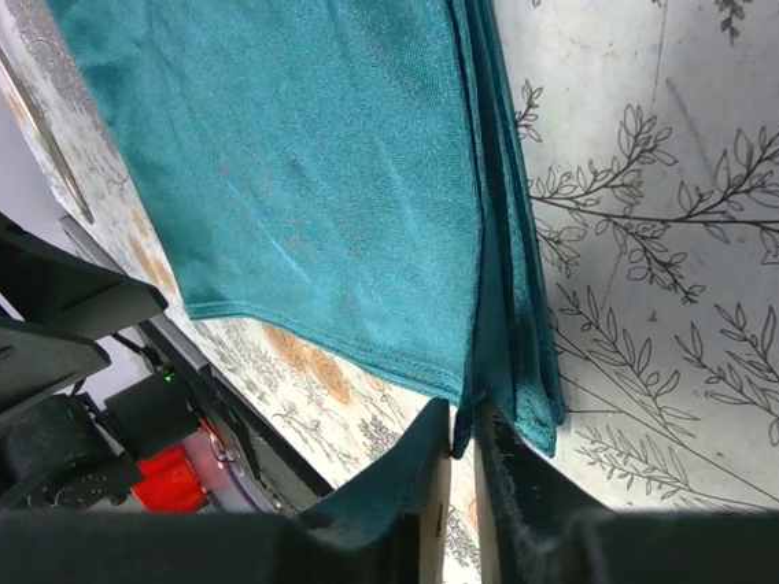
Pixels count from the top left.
Question: Checking: how far is the cloth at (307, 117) from my camera right now?
1: 165 millimetres
2: 242 millimetres
3: 357 millimetres
Answer: 1

Question: In this wrist-cam shot, is the cloth on the left or the right side of the fingers?
1: right
2: left
Answer: 2

